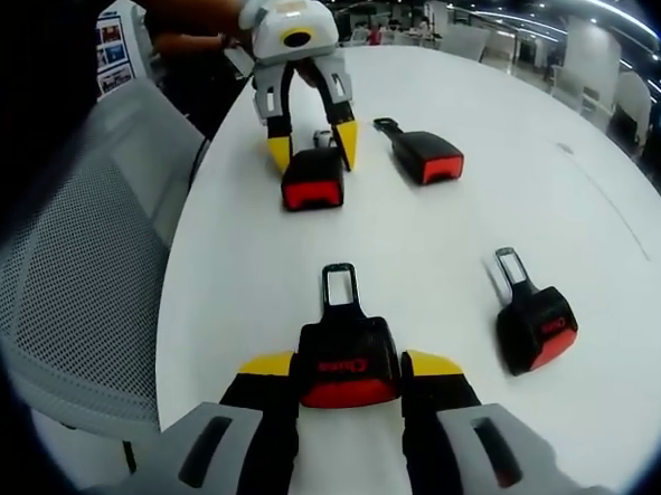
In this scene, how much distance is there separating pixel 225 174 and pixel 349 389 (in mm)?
299

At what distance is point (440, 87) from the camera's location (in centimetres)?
45.8

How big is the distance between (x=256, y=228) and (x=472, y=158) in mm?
274

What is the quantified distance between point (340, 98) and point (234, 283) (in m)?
0.196

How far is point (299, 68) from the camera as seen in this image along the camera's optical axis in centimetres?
20.3

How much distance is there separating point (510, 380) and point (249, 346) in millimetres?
184

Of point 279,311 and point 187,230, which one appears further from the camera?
point 187,230

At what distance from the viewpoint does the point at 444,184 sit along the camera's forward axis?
224mm

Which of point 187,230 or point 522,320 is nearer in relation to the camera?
point 522,320

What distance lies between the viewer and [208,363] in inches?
5.65

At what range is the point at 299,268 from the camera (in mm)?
185

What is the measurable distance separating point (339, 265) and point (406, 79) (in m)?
0.610

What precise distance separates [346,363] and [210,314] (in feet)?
0.401

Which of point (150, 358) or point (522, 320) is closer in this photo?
point (522, 320)

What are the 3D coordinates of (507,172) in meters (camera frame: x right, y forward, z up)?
(0.224, 0.231, 0.098)

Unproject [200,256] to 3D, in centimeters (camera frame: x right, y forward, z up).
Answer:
(-12.7, 20.7, -0.8)

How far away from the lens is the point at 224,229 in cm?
22.5

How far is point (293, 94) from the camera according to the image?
497 millimetres

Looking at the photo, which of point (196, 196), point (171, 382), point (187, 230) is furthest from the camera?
point (196, 196)

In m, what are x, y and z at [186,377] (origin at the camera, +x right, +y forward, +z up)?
(-0.112, 0.137, -0.098)

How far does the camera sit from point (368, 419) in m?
0.112

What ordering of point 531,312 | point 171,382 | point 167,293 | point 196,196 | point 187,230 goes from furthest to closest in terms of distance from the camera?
1. point 196,196
2. point 187,230
3. point 167,293
4. point 171,382
5. point 531,312

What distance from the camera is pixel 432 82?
1.614 feet
